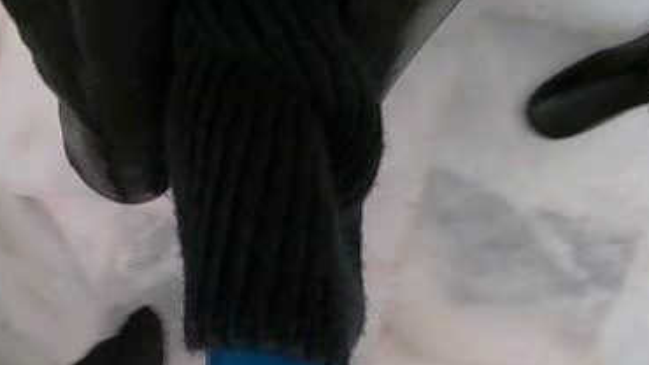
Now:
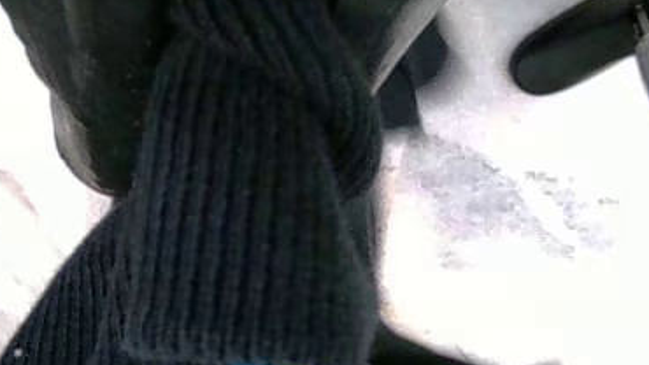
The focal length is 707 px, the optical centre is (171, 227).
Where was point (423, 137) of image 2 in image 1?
[442, 176]
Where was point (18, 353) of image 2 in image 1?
on the gripper
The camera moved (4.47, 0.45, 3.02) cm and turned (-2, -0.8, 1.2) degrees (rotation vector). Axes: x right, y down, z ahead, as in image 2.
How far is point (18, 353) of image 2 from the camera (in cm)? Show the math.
In image 1: it moves with the camera, so can't triangulate
Depth by eye ≈ 8.4 cm
